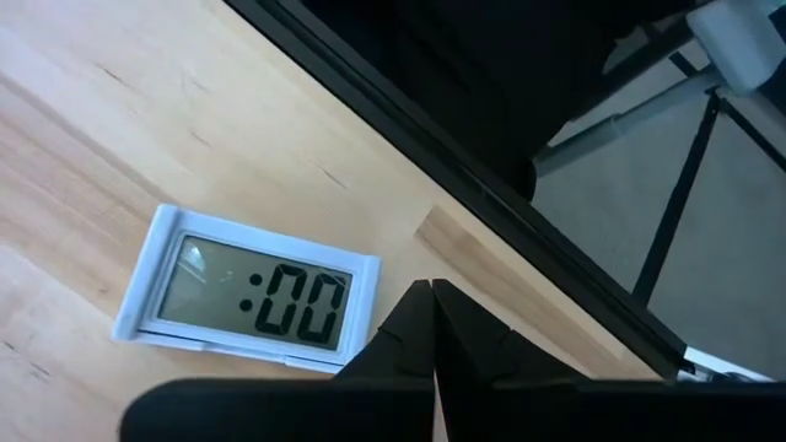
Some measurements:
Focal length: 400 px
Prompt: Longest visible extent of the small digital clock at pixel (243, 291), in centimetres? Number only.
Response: 6.1

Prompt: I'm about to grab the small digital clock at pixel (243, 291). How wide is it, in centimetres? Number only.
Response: 3.2

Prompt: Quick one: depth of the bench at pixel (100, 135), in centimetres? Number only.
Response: 11.3

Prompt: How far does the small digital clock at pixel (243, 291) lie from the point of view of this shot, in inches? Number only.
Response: 4.1

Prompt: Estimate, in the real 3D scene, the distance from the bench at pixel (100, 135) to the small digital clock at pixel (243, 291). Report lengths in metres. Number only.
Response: 0.063

